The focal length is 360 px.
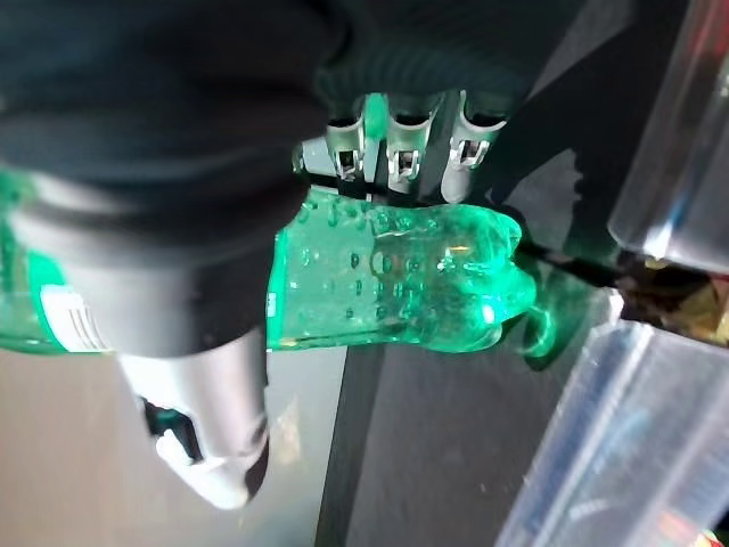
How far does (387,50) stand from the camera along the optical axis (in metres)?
0.06

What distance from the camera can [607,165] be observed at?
10.2 cm

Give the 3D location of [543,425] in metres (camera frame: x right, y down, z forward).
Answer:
(0.063, 0.043, 0.116)

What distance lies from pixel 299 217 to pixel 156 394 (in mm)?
64

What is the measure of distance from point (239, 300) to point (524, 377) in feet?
0.34

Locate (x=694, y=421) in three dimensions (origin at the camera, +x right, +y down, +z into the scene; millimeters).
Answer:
(107, 40, 110)

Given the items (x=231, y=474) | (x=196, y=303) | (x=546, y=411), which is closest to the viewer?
(x=196, y=303)

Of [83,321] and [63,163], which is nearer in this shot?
[63,163]

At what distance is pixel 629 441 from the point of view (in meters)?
0.11

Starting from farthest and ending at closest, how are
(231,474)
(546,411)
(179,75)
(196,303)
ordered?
(546,411)
(231,474)
(196,303)
(179,75)

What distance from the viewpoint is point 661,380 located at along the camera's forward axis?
0.11 metres

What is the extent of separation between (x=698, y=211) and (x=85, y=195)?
12.6 cm

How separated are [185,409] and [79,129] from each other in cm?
5.5

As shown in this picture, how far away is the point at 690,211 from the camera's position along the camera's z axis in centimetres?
8.8

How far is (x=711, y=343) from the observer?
4.09 inches

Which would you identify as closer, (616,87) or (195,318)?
(195,318)

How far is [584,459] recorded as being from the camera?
11.7 cm

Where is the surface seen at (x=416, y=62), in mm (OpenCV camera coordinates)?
(12, -38, 60)

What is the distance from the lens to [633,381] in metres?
0.11

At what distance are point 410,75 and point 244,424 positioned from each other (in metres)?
0.08

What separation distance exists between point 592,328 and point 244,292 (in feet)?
0.31

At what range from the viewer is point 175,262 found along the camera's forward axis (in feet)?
0.17

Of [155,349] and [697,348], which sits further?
[697,348]
